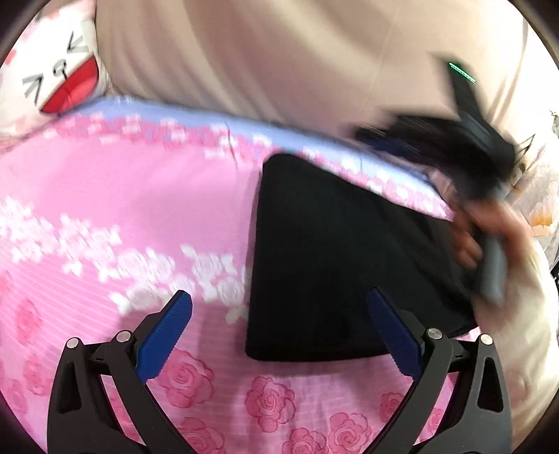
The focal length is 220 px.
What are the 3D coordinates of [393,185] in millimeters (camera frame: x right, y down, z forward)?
(261, -92, 431)

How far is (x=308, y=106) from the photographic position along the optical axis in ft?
1.223

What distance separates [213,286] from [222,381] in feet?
0.225

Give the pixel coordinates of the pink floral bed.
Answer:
[105, 210]

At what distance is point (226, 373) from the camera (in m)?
0.105

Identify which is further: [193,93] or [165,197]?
[193,93]

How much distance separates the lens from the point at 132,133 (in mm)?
271

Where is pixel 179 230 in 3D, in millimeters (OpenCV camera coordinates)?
(-85, 3, 172)

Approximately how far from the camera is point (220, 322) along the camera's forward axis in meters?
0.129

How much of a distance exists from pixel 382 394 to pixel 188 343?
0.149m

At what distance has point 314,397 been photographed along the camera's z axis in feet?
0.348

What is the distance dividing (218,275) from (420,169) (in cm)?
61.3

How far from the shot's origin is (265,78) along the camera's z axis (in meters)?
0.328

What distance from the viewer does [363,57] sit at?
0.852 ft

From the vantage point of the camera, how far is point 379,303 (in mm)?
97

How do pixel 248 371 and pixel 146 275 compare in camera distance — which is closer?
pixel 248 371

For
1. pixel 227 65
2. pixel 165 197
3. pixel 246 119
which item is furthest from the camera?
pixel 246 119

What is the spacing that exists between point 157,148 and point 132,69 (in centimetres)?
29.3
